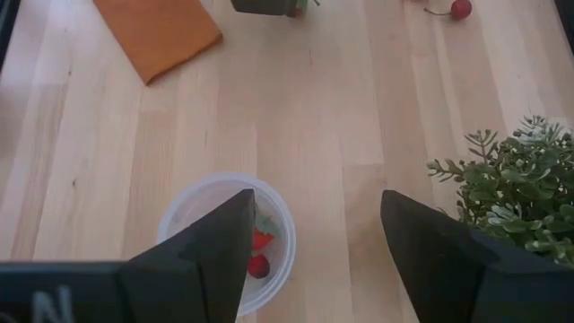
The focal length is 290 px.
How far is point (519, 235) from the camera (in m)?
0.142
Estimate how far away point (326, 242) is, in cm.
29.7
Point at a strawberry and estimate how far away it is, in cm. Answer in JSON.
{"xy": [257, 267], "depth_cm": 27.7}
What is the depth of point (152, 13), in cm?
37.4
